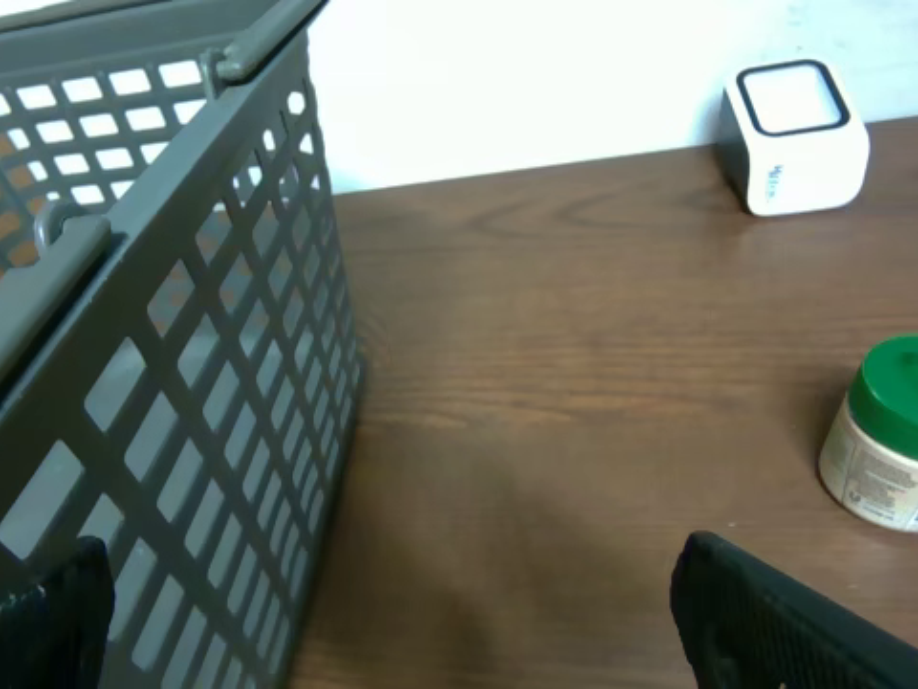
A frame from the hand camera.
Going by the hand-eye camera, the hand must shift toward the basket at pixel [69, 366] up.
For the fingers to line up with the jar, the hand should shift 9.4 in to the right.
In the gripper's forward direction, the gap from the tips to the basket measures 1.7 in.
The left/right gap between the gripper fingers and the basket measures 2.6 in to the left.
